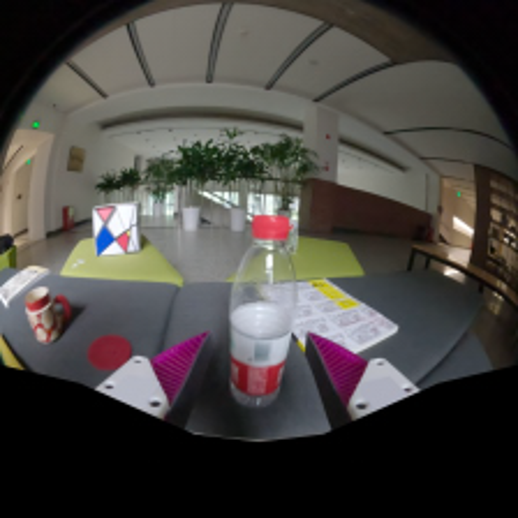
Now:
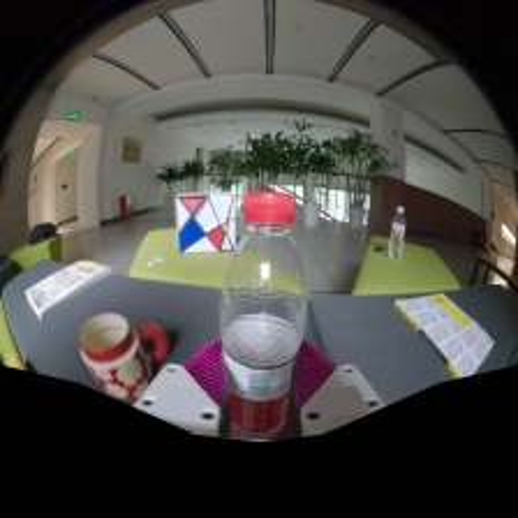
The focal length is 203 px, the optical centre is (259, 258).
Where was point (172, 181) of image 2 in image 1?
[110, 190]
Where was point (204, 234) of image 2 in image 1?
[114, 239]
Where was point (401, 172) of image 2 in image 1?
[332, 174]
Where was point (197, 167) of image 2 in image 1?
[133, 176]
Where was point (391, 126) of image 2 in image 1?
[326, 129]
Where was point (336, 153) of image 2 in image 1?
[264, 159]
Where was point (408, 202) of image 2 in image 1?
[339, 202]
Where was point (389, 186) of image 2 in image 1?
[318, 188]
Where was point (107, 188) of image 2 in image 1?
[53, 199]
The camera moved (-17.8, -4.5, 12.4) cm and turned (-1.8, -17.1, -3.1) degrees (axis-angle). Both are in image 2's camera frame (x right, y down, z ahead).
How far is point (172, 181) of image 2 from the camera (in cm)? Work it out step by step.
Same point in image 1: (110, 190)
Lens distortion: too large to triangulate
Estimated depth ≈ 545.2 cm
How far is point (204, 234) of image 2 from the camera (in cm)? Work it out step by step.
Same point in image 1: (114, 239)
Lens distortion: too large to triangulate
Estimated depth ≈ 70.2 cm
